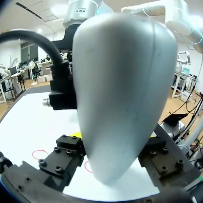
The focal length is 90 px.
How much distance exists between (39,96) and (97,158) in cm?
46.1

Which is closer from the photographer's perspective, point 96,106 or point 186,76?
point 96,106

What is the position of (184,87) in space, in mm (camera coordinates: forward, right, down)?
(2088, 2842, -475)

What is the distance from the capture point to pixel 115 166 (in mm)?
72

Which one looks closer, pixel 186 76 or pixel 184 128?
pixel 184 128

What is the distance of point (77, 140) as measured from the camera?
80mm

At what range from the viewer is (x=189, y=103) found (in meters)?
1.856

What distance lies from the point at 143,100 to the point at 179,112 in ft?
7.185

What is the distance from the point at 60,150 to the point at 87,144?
0.029 m

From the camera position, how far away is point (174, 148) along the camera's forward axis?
0.490ft

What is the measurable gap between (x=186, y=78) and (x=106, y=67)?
3.304 meters

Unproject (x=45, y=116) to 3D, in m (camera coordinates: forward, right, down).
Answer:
(0.263, -0.196, 0.051)

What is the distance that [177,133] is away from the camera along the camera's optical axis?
65.9 centimetres

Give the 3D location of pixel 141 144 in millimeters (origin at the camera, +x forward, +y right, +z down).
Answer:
(59, 30, 34)

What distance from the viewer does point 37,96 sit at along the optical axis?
1.262 feet

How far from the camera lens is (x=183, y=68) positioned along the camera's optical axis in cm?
254.4

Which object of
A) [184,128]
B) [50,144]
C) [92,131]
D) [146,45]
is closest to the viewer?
[146,45]

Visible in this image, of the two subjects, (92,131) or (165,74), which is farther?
(92,131)

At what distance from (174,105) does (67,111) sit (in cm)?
237.7

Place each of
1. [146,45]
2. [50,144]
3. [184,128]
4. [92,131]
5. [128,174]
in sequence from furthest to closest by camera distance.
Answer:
[184,128], [50,144], [128,174], [92,131], [146,45]

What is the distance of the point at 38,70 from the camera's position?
3369 millimetres

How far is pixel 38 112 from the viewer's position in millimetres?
275

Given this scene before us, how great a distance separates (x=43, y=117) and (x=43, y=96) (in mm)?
181
